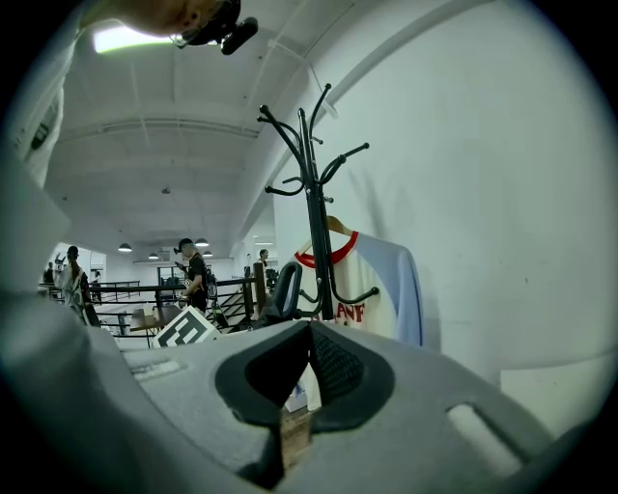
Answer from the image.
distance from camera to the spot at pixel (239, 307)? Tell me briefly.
Relative to the camera, the spot at pixel (239, 307) sits at a depth of 295cm.
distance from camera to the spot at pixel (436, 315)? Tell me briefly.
Relative to the camera, the spot at pixel (436, 315) sits at a depth of 36cm.
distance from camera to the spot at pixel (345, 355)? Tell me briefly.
Relative to the camera, the spot at pixel (345, 355) sits at a depth of 7cm.
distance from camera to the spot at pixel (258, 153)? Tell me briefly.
Relative to the camera, the spot at pixel (258, 153) sits at a depth of 209cm.
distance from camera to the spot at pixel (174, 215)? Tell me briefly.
Relative to the camera, the spot at pixel (174, 215) sits at a depth of 380cm.
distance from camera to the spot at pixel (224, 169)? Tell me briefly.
Relative to the camera, the spot at pixel (224, 169) sits at a depth of 291cm.
